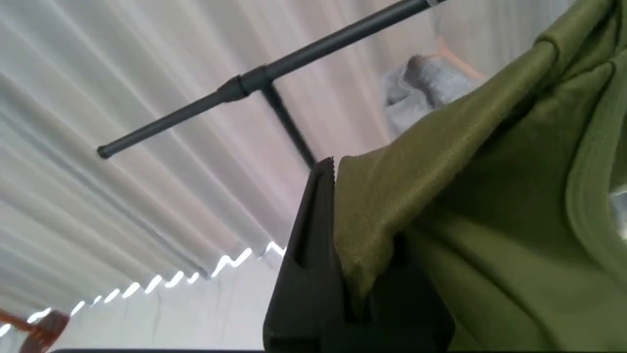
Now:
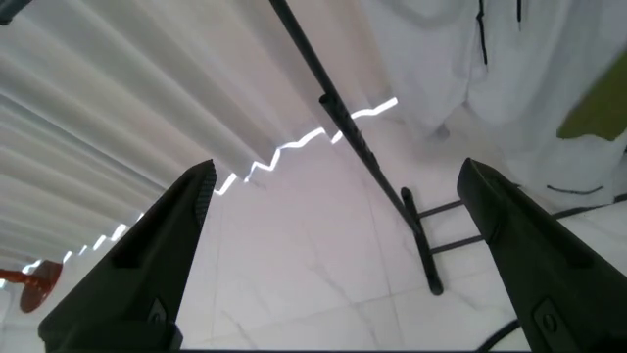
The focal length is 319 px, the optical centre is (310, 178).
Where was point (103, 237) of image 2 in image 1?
[116, 291]
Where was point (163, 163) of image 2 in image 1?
[185, 232]
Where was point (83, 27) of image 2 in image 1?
[143, 119]
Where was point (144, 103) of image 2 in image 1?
[179, 180]
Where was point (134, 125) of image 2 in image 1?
[167, 197]
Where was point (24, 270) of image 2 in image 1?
[31, 318]
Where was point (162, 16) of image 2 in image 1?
[209, 114]
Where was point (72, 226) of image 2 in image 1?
[88, 280]
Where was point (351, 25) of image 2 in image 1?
[369, 134]
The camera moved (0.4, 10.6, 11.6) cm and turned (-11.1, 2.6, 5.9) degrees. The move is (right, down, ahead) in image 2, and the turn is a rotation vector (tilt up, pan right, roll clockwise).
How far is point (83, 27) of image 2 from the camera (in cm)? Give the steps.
Same point in image 1: (143, 119)
Lens distortion: small
Without the rotation = (143, 119) rotated by (11.1, -2.6, -5.9) degrees = (106, 70)
Shift in y = 70 − 27 = 43 px
Pixels from centre = 70 − 178 = -108 px
Depth = (focal length × move down − pixels from centre × move ahead) ÷ shift = (319 × 10.6 − (-108) × 11.6) ÷ 43 = (3381.4 − (-1252.8)) ÷ 43 = 4634.2 ÷ 43 = 107.8 cm
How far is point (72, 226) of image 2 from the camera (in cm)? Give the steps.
Same point in image 1: (88, 280)
Lens distortion: small
Without the rotation = (88, 280) rotated by (11.1, -2.6, -5.9) degrees = (86, 240)
Shift in x = 86 − 72 = 14 px
Pixels from centre = 86 − 310 = -224 px
Depth = (focal length × move right − pixels from centre × move ahead) ÷ shift = (319 × 0.4 − (-224) × 11.6) ÷ 14 = (127.6 − (-2598.4)) ÷ 14 = 2726 ÷ 14 = 194.7 cm
